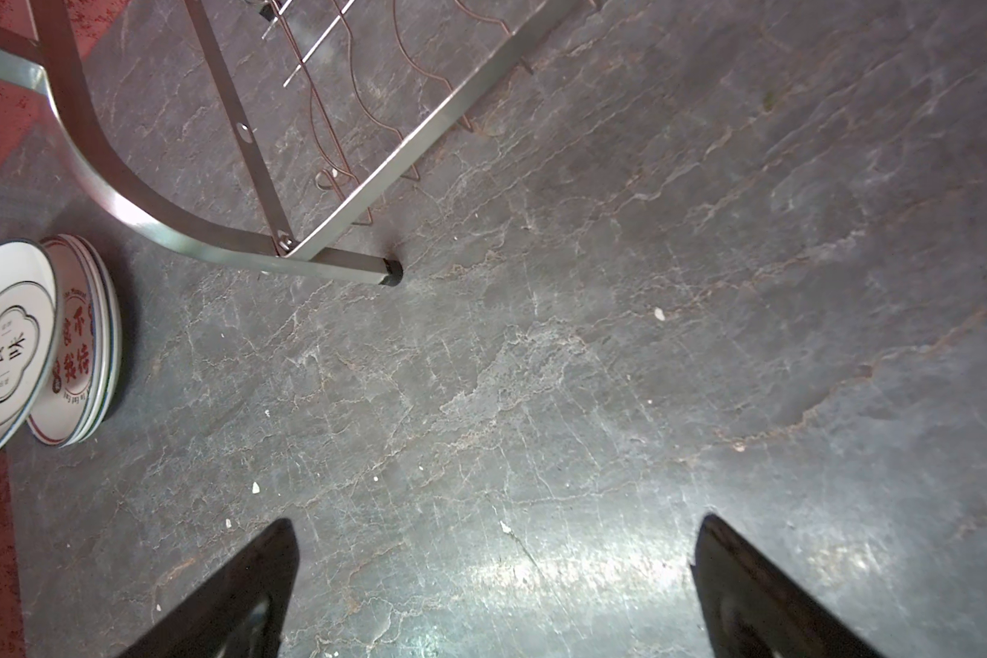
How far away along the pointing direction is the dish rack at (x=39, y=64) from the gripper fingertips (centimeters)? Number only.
10.1
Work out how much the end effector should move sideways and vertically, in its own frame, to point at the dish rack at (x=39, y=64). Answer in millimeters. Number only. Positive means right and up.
(-161, 98)
